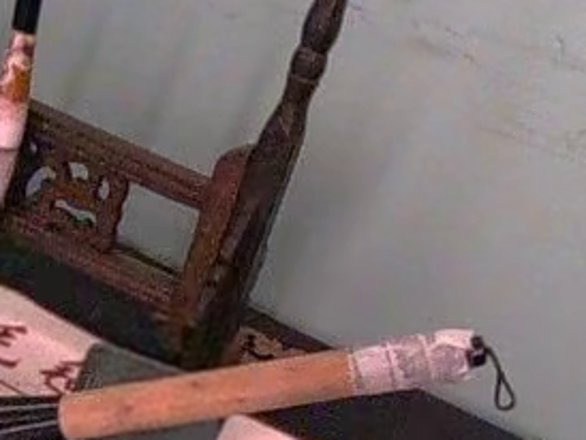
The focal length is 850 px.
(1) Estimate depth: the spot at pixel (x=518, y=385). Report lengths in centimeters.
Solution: 42.7
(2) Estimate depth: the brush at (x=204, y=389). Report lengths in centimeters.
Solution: 22.7
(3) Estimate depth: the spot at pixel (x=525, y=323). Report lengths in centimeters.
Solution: 41.6
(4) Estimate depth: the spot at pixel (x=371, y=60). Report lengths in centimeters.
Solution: 40.5
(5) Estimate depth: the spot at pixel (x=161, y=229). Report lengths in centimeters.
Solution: 47.2
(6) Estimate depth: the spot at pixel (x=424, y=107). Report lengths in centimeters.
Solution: 40.2
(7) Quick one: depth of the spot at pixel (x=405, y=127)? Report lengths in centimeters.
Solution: 40.9
